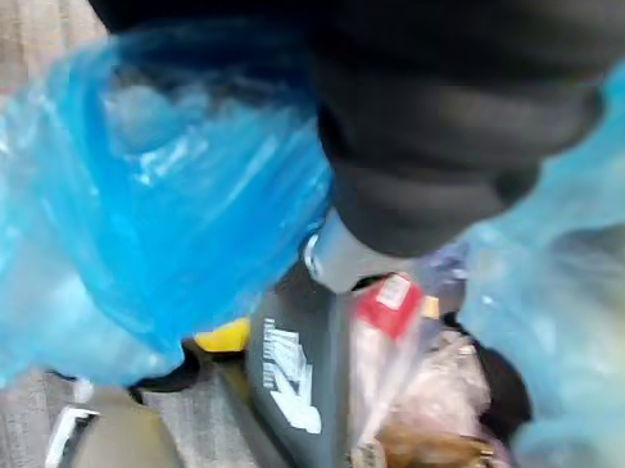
How far back from the lens is the spot at pixel (499,194) (mm)? 70
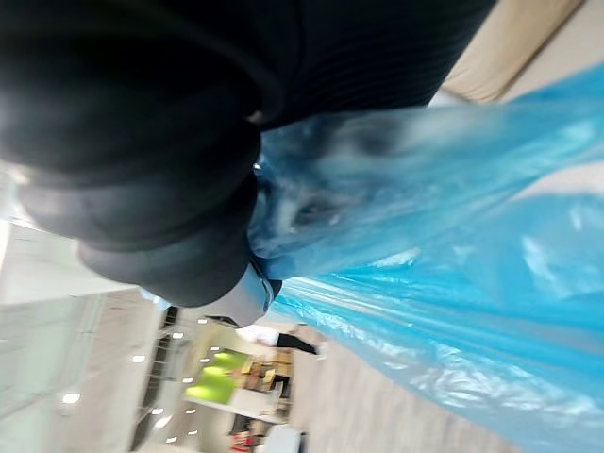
How far back from the lens is the spot at pixel (386,92) (mm)? 94
